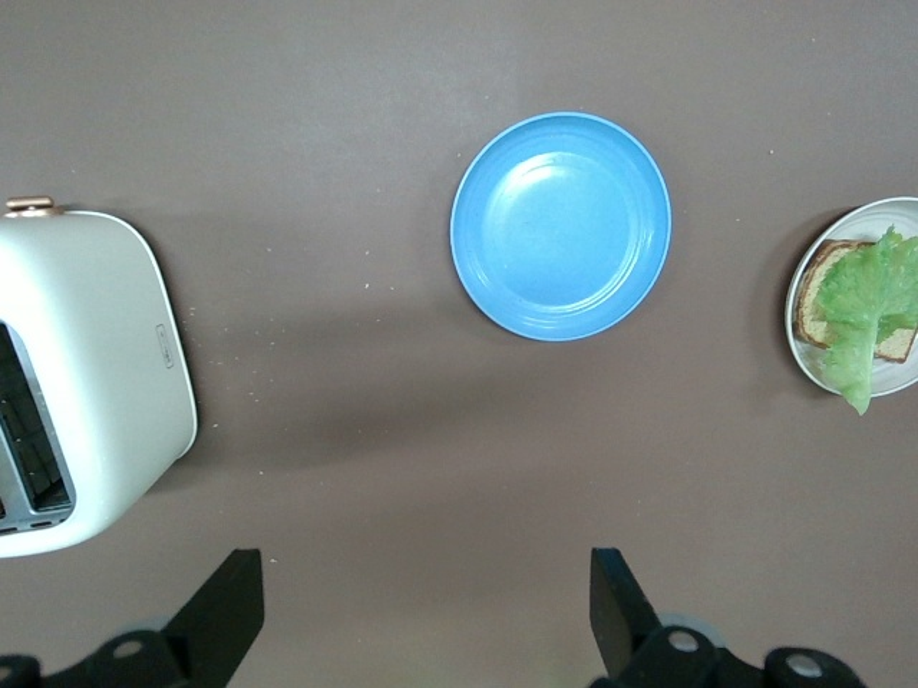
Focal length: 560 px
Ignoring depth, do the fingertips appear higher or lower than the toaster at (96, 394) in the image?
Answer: lower
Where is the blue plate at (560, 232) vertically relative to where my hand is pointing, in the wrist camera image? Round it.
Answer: 14 centimeters up
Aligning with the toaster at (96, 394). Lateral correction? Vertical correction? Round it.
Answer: 23 centimeters left and 1 centimeter up
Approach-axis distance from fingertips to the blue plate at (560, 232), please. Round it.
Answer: about 35 centimeters
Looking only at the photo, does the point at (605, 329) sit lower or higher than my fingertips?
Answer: higher
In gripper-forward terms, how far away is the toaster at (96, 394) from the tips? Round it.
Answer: about 20 centimeters
